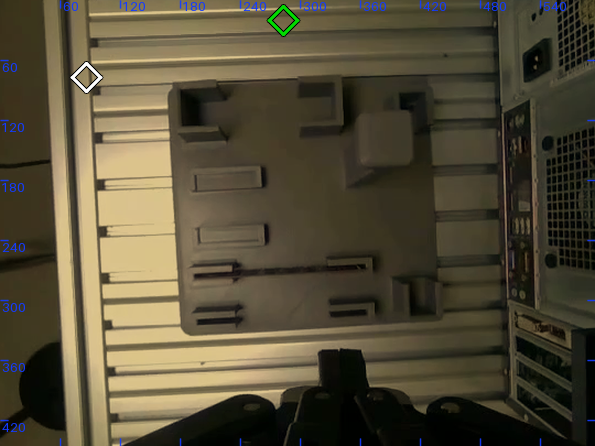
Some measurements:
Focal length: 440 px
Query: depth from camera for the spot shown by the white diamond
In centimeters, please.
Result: 36.7
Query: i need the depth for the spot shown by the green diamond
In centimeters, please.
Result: 36.8
